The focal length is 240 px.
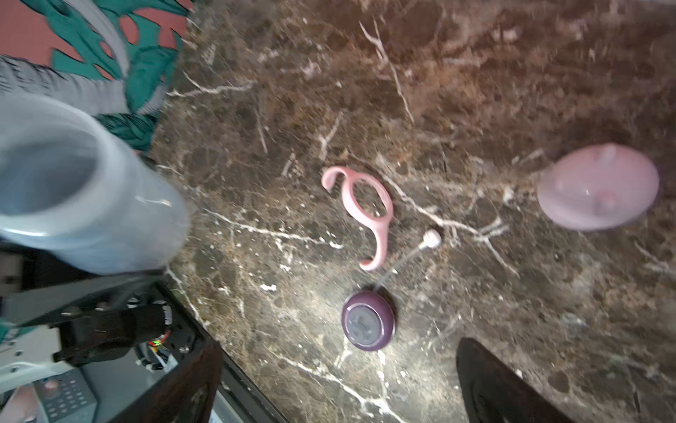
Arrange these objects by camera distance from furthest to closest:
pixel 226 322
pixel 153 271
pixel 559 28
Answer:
pixel 226 322 > pixel 559 28 > pixel 153 271

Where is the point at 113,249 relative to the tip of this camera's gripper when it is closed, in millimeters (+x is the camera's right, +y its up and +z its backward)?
(-122, 34, -35)

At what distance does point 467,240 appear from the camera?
0.263 metres

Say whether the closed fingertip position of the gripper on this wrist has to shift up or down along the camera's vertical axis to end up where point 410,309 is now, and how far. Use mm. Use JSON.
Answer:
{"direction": "down", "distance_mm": 52}

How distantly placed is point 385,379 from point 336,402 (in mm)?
77

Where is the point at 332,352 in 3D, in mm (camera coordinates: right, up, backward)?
(-2, -171, -322)

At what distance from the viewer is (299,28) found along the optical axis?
394 millimetres

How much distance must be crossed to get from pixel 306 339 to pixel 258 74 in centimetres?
42.5

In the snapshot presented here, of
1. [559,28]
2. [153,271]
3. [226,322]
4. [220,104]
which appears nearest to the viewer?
[153,271]

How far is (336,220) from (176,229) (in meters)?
0.204

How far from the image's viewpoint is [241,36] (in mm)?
457

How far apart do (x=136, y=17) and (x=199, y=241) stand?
48.3 cm

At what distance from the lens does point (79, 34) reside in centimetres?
46.2

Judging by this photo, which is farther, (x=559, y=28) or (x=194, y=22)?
(x=194, y=22)

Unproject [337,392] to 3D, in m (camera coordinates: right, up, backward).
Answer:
(0.004, -0.217, -0.315)

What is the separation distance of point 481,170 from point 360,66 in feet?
0.695

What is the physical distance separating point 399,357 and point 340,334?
0.078 meters

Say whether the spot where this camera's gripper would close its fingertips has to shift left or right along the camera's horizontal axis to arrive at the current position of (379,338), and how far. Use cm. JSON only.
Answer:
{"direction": "right", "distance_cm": 5.2}

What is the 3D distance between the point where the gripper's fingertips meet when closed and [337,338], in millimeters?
248

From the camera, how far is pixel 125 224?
122 millimetres

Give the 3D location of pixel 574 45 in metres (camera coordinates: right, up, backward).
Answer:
(0.238, 0.159, -0.235)

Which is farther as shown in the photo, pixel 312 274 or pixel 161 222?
pixel 312 274

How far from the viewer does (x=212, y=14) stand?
504 mm

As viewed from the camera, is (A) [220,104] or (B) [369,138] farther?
(A) [220,104]

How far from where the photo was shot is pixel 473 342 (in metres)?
0.087

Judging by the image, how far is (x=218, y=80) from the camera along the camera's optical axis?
0.478m

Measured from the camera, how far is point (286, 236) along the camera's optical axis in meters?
0.372
